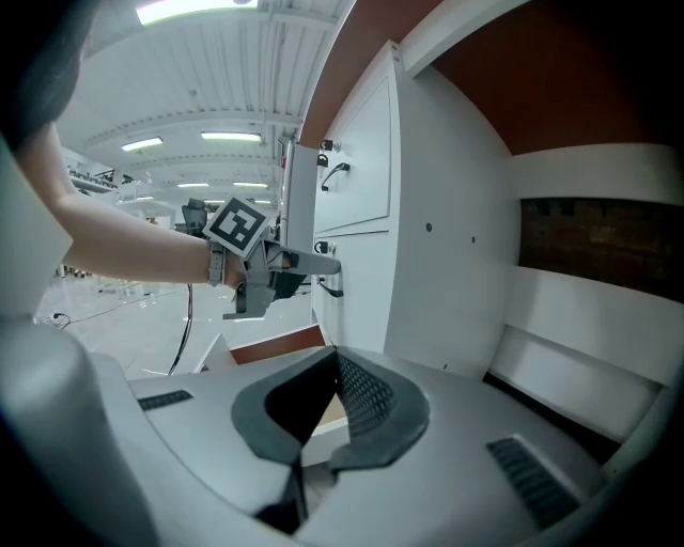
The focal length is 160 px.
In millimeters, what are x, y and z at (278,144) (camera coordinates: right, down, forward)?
(-1333, -2807, 3020)

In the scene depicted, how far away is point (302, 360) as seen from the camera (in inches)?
3.48

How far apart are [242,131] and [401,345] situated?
4194 mm

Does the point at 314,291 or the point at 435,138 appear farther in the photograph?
the point at 314,291

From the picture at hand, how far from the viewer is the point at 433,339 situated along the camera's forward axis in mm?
164

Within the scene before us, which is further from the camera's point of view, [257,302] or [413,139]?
[257,302]

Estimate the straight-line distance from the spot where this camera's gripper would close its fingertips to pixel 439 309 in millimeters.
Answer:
132

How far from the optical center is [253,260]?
0.184 m

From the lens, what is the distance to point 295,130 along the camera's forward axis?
2.758 metres

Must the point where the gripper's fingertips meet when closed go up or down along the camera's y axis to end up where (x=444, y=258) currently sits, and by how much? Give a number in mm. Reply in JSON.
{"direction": "up", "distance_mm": 63}

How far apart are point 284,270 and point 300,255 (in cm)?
3.0

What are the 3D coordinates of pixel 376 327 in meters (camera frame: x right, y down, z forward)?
(0.039, 0.059, 0.151)

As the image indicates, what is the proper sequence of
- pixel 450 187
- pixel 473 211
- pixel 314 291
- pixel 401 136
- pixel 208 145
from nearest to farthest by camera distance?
1. pixel 401 136
2. pixel 450 187
3. pixel 473 211
4. pixel 314 291
5. pixel 208 145

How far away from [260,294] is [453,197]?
0.265 meters

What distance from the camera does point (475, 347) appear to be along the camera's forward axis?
22.2 centimetres

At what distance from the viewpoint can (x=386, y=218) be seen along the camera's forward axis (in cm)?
13.9

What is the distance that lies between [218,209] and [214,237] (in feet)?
0.116

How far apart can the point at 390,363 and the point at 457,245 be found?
0.505 feet

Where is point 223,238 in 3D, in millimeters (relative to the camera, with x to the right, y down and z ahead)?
(-133, -34, 166)

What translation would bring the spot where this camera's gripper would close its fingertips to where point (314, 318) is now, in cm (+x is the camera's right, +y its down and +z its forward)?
(-5.7, 9.2, 33.8)

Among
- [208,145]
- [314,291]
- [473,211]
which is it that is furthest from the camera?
[208,145]

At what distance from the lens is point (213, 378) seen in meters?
0.049

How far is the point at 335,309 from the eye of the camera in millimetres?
265

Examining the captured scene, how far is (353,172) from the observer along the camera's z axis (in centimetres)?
20.0

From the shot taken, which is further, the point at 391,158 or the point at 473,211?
the point at 473,211

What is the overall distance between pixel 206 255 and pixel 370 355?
0.218 metres

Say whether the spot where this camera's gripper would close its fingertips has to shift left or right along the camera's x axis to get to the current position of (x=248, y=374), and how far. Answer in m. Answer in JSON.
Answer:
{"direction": "left", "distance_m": 0.035}
